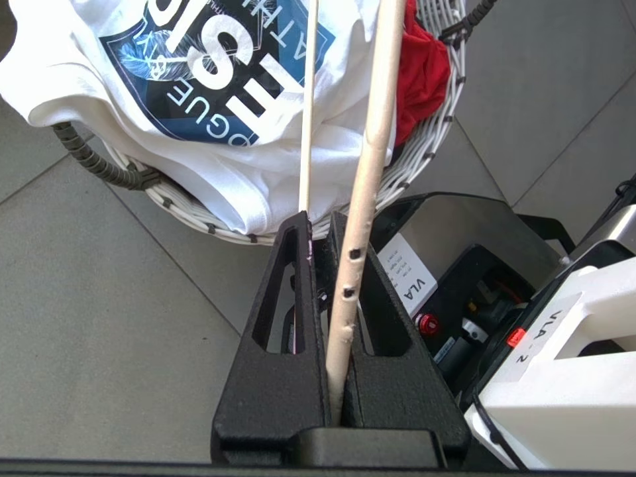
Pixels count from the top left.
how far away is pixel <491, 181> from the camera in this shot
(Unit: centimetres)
94.0 centimetres
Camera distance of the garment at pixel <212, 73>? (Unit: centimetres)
29.0 centimetres
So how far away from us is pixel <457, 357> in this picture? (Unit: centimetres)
58.7 centimetres
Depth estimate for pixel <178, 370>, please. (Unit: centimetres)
66.5 centimetres
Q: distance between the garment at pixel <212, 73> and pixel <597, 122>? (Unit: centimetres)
109.4 centimetres
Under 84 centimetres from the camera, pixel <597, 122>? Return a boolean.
False
